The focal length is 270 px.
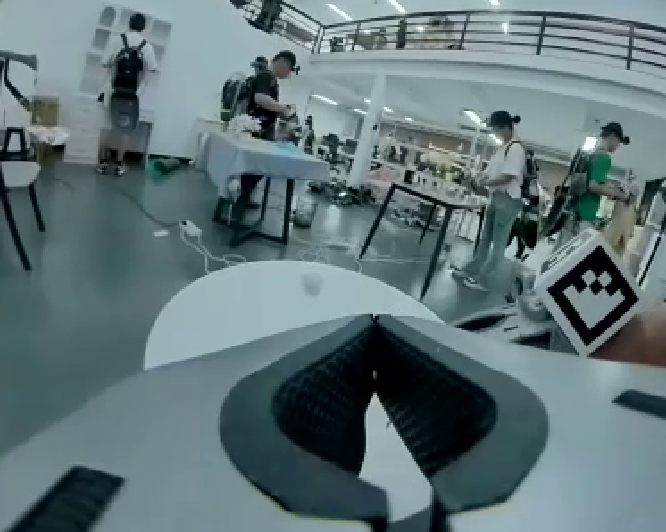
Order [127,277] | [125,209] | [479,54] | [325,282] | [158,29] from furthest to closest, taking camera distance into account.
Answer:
[479,54], [158,29], [125,209], [127,277], [325,282]

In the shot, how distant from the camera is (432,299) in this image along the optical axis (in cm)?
225.3

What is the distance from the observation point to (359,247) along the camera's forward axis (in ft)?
9.167

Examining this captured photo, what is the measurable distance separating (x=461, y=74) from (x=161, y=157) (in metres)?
5.032

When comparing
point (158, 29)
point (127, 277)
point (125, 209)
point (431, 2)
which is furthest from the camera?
point (431, 2)

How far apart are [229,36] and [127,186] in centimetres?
286.5

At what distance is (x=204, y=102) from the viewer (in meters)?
3.551

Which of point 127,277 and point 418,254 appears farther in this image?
point 418,254

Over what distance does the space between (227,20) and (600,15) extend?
6.100 meters

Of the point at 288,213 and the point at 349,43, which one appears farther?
the point at 349,43

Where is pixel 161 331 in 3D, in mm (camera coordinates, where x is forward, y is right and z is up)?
(374, -241, -103)

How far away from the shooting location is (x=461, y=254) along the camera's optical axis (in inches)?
137.22

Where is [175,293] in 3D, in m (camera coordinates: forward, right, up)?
(1.469, -0.861, -0.187)

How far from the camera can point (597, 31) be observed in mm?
1838

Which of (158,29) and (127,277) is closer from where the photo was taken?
(127,277)

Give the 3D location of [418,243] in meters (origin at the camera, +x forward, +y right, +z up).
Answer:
(3.376, 1.090, 0.256)

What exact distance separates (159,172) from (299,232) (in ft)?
7.076

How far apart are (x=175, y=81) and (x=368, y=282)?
422.6cm

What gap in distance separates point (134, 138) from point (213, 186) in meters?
1.420

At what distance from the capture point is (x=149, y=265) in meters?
1.593

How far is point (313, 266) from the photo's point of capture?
670 millimetres

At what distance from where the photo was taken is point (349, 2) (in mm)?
6076

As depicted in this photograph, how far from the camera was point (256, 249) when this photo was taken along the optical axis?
2.184 meters
